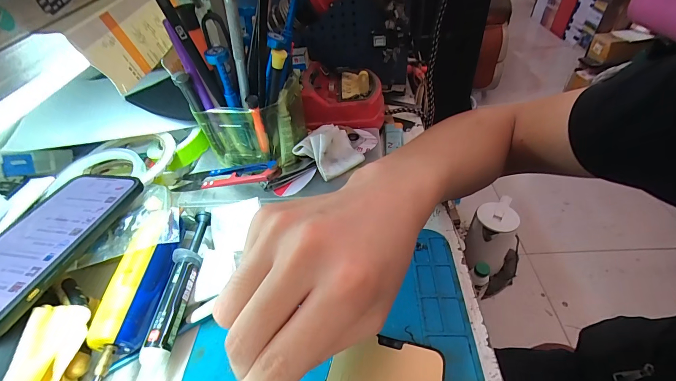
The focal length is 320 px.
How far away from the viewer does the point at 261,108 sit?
0.263 metres

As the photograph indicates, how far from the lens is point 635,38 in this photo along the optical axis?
1521 millimetres

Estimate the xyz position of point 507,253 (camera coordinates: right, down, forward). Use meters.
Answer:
(0.588, 0.218, 1.110)

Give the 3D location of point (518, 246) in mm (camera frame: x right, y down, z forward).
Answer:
(670, 209, 1184)

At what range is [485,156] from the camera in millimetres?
306

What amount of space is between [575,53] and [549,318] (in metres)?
2.126

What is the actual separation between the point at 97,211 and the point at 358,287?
0.764 feet

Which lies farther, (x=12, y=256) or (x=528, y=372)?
(x=528, y=372)

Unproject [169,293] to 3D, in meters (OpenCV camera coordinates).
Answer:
(-0.124, 0.076, 0.235)

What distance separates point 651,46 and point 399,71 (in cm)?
186.8

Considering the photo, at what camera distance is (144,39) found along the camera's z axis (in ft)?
0.795

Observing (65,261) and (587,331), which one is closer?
(65,261)

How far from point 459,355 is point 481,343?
0.019m

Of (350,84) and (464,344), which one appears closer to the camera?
(464,344)

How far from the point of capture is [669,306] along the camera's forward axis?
1013 millimetres

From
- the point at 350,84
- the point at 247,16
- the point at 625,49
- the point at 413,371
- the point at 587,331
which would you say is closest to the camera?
the point at 413,371

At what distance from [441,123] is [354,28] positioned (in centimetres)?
16.2

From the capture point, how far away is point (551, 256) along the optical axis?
1.176m

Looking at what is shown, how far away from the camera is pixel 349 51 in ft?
1.333

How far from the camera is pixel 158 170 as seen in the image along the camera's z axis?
31.6 centimetres

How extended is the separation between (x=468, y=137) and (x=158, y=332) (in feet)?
0.961

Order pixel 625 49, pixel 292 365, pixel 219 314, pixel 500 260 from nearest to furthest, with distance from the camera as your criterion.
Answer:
pixel 292 365 → pixel 219 314 → pixel 500 260 → pixel 625 49

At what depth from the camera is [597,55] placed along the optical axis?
1.637 meters
